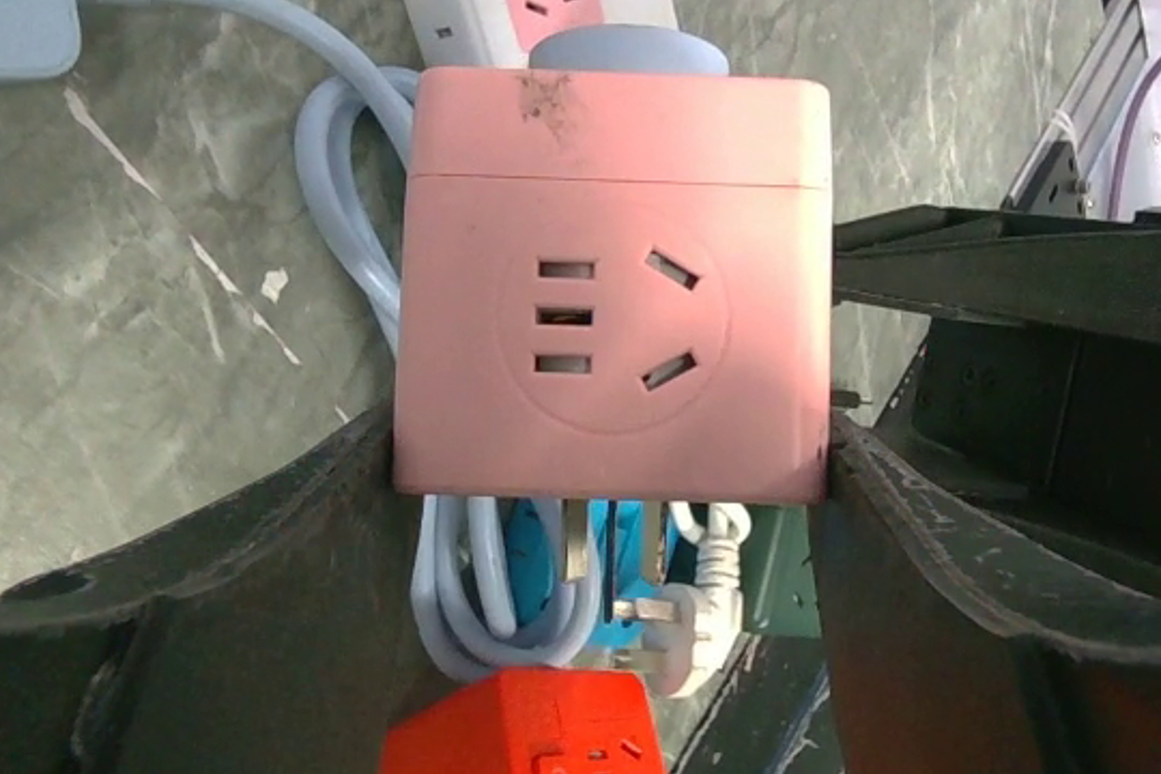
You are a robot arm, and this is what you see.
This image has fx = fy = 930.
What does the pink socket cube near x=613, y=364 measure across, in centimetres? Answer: 5.6 cm
